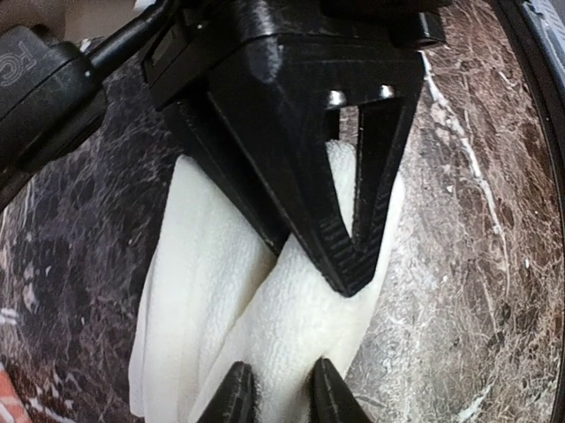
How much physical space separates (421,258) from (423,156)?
5.4 centimetres

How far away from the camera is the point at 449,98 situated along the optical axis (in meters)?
0.154

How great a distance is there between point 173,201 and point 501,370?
0.191 metres

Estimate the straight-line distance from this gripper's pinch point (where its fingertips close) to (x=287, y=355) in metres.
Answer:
0.016

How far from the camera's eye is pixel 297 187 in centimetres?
6.6

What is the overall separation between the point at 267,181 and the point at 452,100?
0.494 feet

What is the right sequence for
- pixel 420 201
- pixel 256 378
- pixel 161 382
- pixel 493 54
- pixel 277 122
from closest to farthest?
pixel 277 122 → pixel 256 378 → pixel 161 382 → pixel 420 201 → pixel 493 54

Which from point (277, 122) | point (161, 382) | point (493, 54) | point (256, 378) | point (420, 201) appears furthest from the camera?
point (493, 54)

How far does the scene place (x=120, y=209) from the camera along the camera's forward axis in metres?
0.139

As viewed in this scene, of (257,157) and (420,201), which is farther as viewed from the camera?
(420,201)

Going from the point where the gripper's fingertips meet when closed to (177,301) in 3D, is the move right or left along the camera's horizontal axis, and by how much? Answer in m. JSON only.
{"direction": "left", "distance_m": 0.041}

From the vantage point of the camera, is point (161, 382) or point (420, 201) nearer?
point (161, 382)

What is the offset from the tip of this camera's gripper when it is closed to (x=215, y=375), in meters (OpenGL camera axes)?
(-0.024, -0.005, -0.005)

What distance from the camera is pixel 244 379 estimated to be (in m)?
0.078

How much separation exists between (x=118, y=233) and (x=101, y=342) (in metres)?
0.057

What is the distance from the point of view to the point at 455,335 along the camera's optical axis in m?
0.127

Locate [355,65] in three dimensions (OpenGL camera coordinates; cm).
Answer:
(1.8, 3.3, -6.0)

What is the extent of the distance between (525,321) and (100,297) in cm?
23.5

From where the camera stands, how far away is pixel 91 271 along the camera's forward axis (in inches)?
5.21

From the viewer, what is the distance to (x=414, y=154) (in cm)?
14.6

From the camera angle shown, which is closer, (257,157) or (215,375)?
(257,157)

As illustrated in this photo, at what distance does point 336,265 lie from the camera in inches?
3.26

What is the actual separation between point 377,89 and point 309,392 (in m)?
0.089

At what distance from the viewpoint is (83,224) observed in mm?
137

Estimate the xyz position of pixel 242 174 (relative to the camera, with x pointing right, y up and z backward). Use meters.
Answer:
(-0.010, 0.012, -0.095)

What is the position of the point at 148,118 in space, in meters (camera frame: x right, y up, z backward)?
(-0.068, 0.051, -0.149)

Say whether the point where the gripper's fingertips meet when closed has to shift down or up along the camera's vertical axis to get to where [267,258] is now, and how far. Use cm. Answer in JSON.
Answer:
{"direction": "up", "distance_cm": 3.7}
